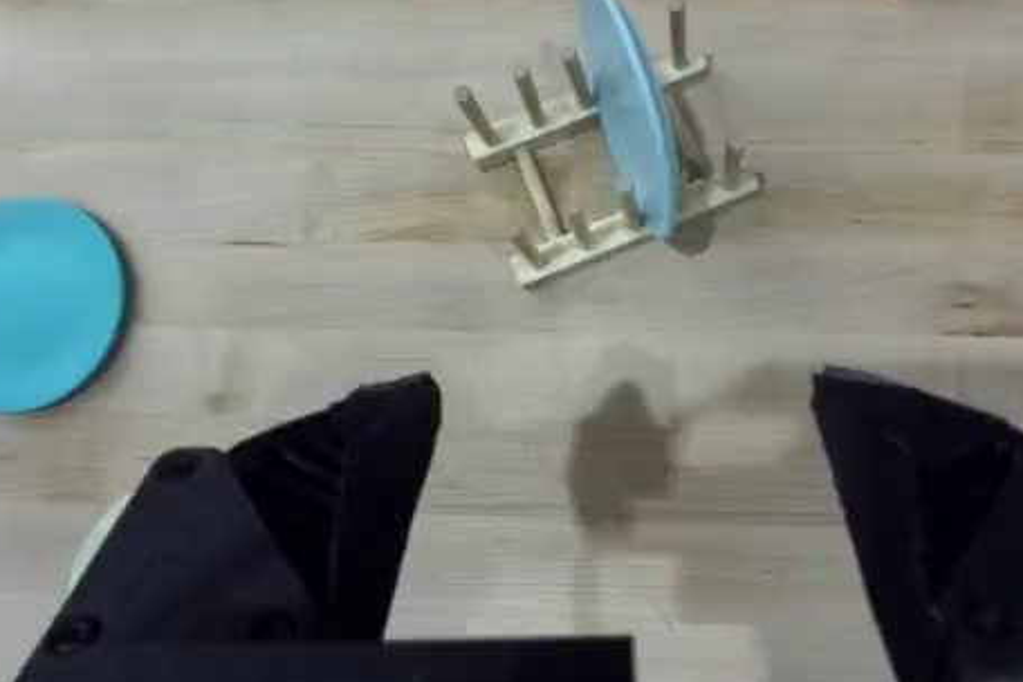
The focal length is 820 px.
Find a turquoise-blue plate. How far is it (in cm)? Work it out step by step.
Position in the image: (23, 279)
Edge pixels: (22, 198), (22, 411)
Span in pixels = 411 − 198 = 213 px
Physical span ≈ 11.5 cm
Depth = focal length × physical span / span in pixels = 820 × 11.5 / 213 = 44.3 cm
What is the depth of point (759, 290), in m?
0.404
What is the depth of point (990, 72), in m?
0.408
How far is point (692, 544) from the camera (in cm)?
39.0
